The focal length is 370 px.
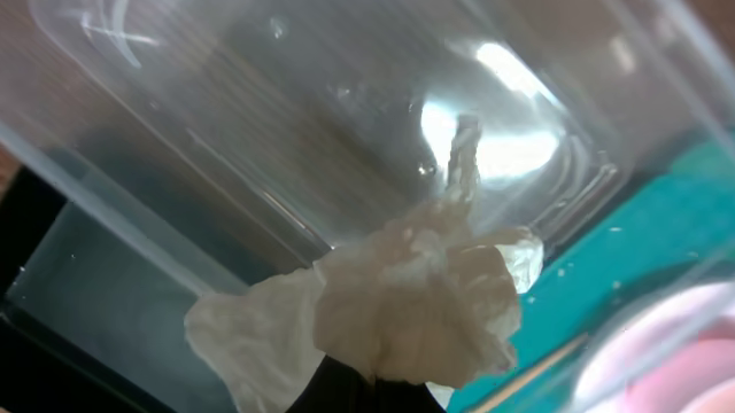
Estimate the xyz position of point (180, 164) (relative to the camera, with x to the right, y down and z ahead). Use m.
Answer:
(-0.119, -0.027, 0.236)

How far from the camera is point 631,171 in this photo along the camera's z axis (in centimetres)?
22.9

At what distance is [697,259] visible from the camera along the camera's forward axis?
0.799 feet

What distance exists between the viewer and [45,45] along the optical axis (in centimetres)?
21.9

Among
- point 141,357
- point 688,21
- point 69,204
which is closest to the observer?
point 688,21

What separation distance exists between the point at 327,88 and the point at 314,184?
2.32 inches

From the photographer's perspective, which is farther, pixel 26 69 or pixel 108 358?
pixel 108 358

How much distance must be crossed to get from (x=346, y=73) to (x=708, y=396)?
0.289 m

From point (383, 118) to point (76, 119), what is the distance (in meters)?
0.191

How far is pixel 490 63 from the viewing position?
0.215 meters

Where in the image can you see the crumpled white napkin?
[408, 304]

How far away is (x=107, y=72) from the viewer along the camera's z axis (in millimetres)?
222

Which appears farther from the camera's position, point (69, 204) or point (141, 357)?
point (141, 357)

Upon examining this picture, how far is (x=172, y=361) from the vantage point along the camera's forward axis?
0.914ft

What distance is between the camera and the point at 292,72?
0.220 meters

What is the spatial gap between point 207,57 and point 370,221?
5.48 inches

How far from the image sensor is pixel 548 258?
0.799 ft

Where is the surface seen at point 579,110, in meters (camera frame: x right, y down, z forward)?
(0.125, -0.058, 0.220)
